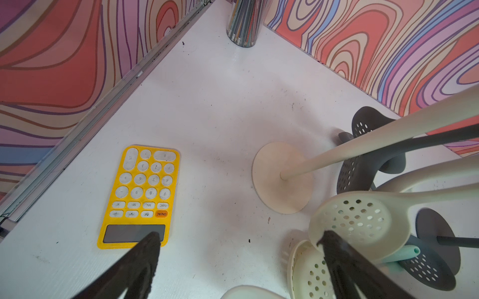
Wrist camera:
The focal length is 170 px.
the yellow calculator at (141, 194) distance from fingertips:
21.4 centimetres
